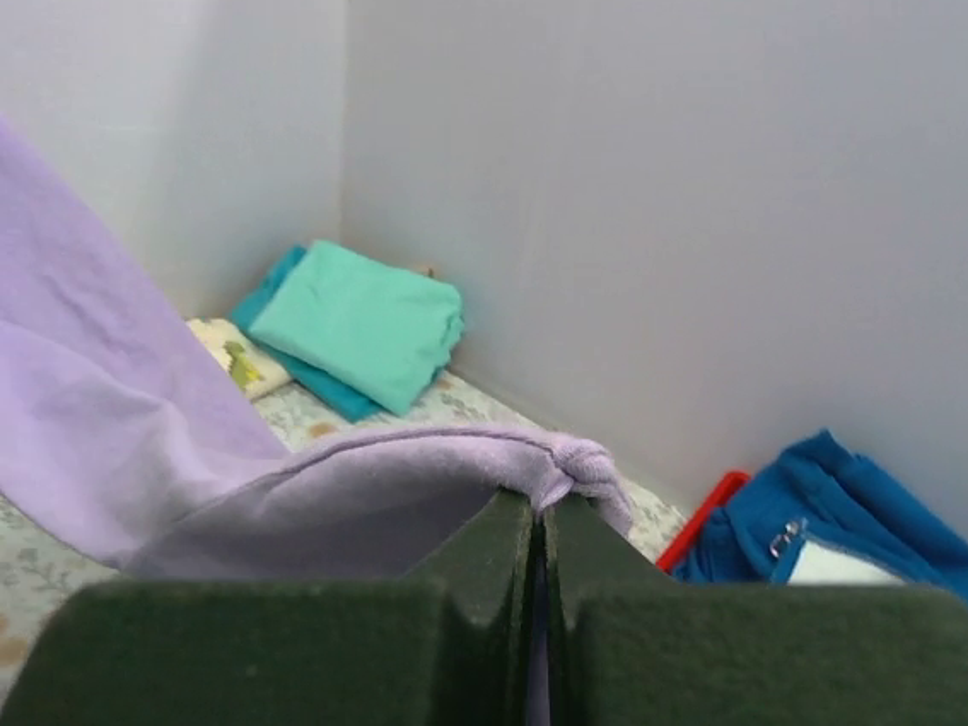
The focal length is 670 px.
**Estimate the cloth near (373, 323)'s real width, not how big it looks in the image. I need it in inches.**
10.3

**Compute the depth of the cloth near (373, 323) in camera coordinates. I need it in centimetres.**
98.2

